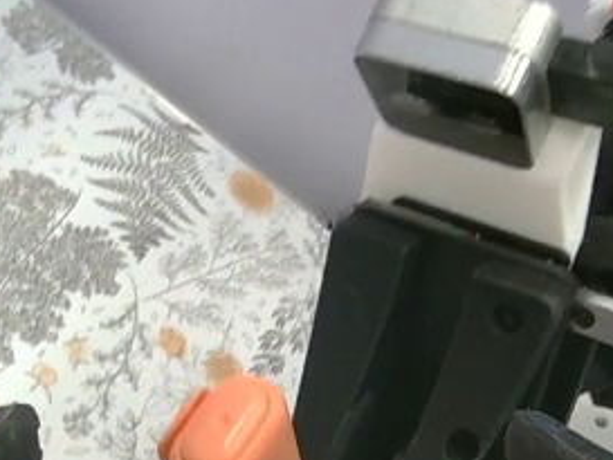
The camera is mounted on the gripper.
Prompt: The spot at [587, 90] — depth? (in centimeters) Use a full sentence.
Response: The estimated depth of the spot at [587, 90] from the camera is 19.7 cm.

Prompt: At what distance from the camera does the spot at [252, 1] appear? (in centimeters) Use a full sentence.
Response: The range from the camera to the spot at [252, 1] is 68.8 cm.

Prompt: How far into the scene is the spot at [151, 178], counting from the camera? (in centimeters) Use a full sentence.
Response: In camera coordinates, the spot at [151, 178] has a depth of 64.7 cm.

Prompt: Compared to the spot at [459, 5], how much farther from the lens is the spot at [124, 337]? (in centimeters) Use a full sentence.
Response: Behind the spot at [459, 5], at a greater camera distance, sits the spot at [124, 337], by 34.7 cm.

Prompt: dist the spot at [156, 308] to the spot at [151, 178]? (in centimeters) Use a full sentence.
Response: The direct distance between the spot at [156, 308] and the spot at [151, 178] works out to 11.6 cm.

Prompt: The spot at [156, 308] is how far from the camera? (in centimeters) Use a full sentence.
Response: Looking through the camera, the spot at [156, 308] is about 57.2 cm away.

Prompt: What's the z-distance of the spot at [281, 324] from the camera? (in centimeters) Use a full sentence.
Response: The spot at [281, 324] lies at roughly 63.0 cm from the camera.

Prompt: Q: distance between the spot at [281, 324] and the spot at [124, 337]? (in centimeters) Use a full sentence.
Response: Between the spot at [281, 324] and the spot at [124, 337], the distance is 12.8 cm.

